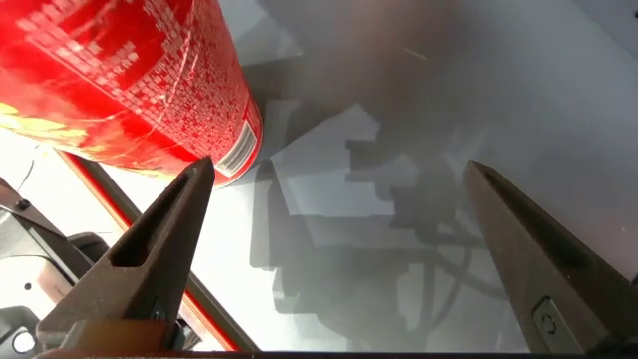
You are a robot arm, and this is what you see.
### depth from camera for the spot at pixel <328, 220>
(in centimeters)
19.0

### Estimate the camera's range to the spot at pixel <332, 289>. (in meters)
0.183

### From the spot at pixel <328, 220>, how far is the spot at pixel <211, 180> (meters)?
0.087

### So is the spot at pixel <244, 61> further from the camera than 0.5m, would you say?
no

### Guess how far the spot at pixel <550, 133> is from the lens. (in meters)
0.213

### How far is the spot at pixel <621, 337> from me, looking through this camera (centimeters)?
6.0

